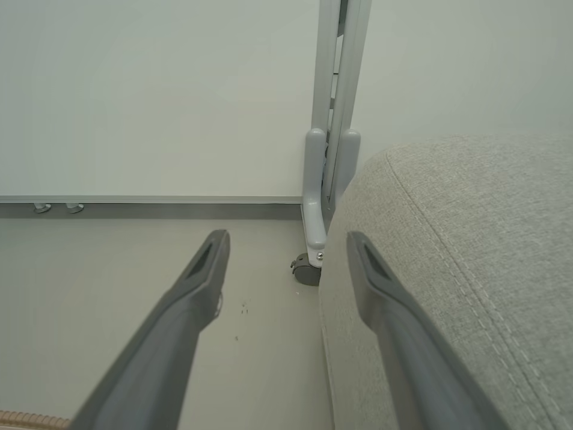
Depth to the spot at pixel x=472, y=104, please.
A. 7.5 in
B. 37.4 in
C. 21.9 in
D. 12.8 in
C
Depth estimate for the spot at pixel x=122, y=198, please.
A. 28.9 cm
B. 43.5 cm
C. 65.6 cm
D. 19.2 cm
C
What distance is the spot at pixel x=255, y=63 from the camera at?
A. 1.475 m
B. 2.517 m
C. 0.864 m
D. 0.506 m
D
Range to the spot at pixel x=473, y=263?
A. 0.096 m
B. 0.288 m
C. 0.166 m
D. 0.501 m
C
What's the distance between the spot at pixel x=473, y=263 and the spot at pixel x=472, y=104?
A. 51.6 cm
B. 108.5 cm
A
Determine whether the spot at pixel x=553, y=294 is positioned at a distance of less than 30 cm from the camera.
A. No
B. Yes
B
